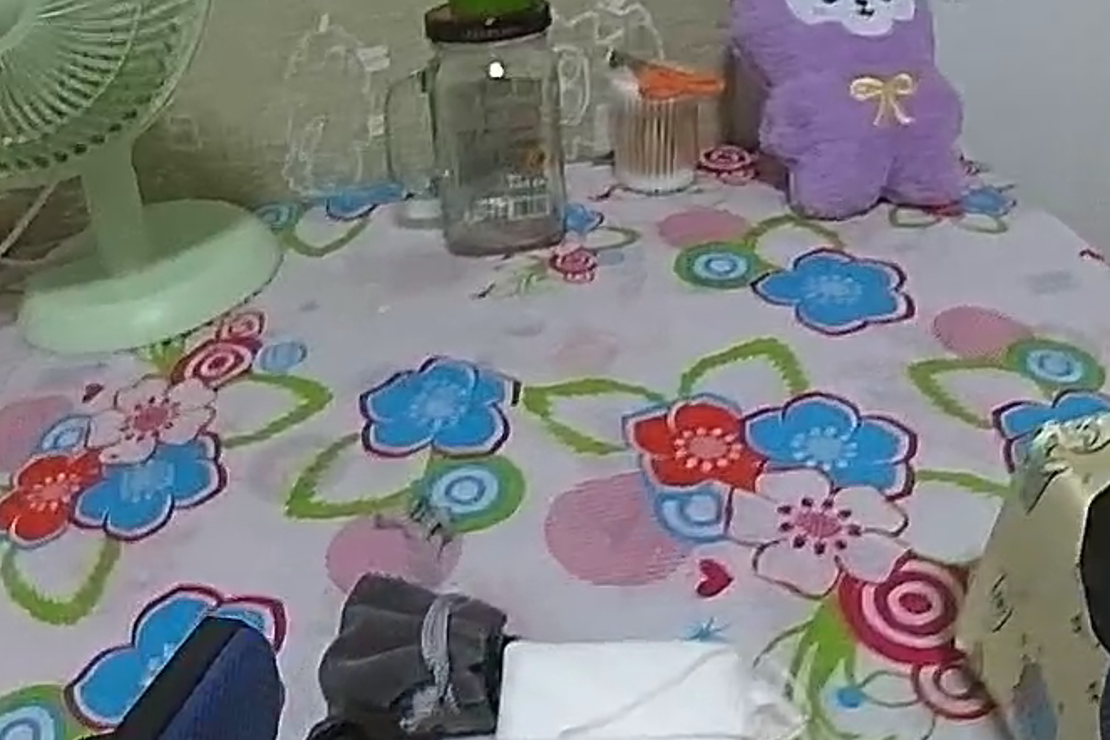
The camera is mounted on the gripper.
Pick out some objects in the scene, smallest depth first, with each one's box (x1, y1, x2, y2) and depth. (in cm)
glass mason jar: [385, 0, 568, 256], 55.0 cm
cotton swab container: [609, 60, 722, 194], 64.3 cm

